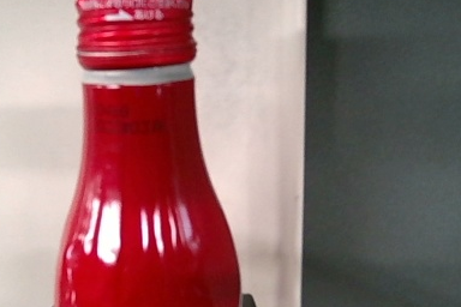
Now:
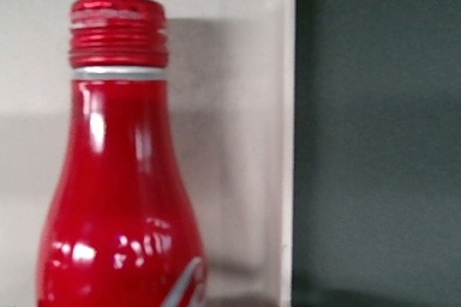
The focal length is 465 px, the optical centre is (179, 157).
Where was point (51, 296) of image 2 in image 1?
moved
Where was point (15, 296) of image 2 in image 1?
hidden
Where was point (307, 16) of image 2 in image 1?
[317, 20]
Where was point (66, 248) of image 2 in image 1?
moved
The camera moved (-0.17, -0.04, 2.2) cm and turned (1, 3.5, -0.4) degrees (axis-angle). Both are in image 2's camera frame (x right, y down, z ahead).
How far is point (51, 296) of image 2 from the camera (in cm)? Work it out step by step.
In image 1: it moved, so can't triangulate
Depth by eye ≈ 13.2 cm
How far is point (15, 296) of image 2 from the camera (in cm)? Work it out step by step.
In image 1: hidden, so can't triangulate
Depth by eye ≈ 19.2 cm
